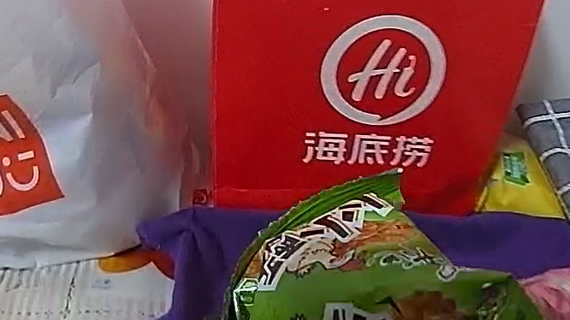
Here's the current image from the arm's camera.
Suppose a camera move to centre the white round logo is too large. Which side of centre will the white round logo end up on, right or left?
left
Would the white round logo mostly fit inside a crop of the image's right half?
yes
